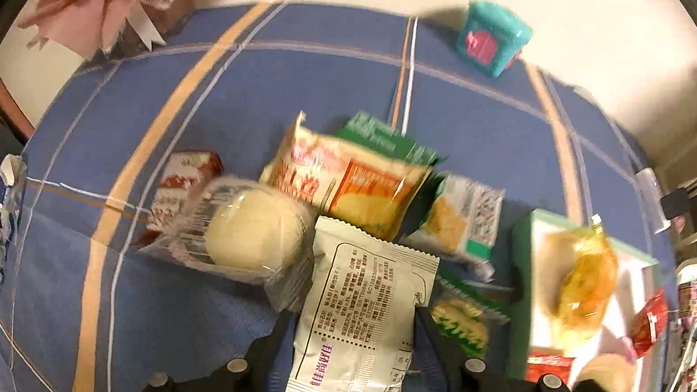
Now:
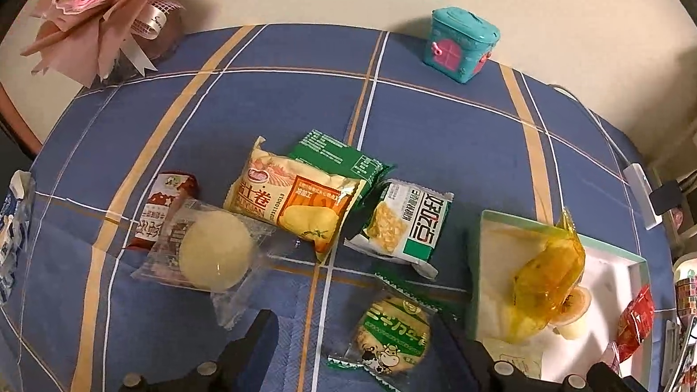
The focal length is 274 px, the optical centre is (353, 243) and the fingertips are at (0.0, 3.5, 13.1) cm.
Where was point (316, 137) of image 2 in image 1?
[363, 120]
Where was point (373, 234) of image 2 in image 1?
[434, 231]
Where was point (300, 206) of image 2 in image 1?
[356, 195]
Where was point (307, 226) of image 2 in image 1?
[365, 218]
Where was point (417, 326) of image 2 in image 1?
[477, 328]
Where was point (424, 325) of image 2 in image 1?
[483, 328]
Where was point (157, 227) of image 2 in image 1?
[174, 215]
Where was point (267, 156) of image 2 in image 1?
[313, 137]
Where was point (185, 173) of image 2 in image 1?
[207, 151]
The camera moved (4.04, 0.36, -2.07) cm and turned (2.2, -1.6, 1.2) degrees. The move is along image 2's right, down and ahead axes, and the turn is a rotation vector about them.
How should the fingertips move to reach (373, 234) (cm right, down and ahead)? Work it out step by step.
Match in image 1: (434, 231)
Lens distortion: small
With the camera's turn undone = (434, 231) rotated by (-2.2, 1.6, -1.2) degrees = (442, 240)
Shift in x = 442 - 373 = 69 px
Pixels from centre = 442 - 353 = 89 px
Depth = (focal length × move right - pixels from centre × move ahead) / shift = (274 × 4.04 - 89 × (-2.07)) / 69 = (1106.96 - (-184.23)) / 69 = 1291.19 / 69 = 18.7 cm
Right of the camera = (x - centre x) × depth / focal length = (373 - 353) × 18.7 / 274 = 1.4 cm
Down from the camera = (y - centre y) × depth / focal length = (234 - 243) × 18.7 / 274 = -0.6 cm
From the fingertips = (right, down, depth) - fingertips = (1.4, -0.6, 18.7) - (0.0, 3.5, 13.1) = (1.4, -4.1, 5.6) cm
Would closing now pinch that exact spot? no
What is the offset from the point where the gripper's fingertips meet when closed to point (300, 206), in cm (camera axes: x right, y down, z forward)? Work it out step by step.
Match in image 1: (356, 195)
Lens distortion: small
With the camera's turn undone = (356, 195) rotated by (-2.2, 1.6, -1.2) degrees = (363, 206)
Shift in x = 363 - 300 = 63 px
Pixels from centre = 363 - 353 = 10 px
Depth = (focal length × move right - pixels from centre × move ahead) / shift = (274 × 4.04 - 10 × (-2.07)) / 63 = (1106.96 - (-20.7)) / 63 = 1127.66 / 63 = 17.9 cm
Right of the camera = (x - centre x) × depth / focal length = (300 - 353) × 17.9 / 274 = -3.5 cm
Down from the camera = (y - centre y) × depth / focal length = (206 - 243) × 17.9 / 274 = -2.4 cm
From the fingertips = (right, down, depth) - fingertips = (-3.5, -2.4, 17.9) - (0.0, 3.5, 13.1) = (-3.5, -5.9, 4.8) cm
Would closing now pinch that exact spot? no
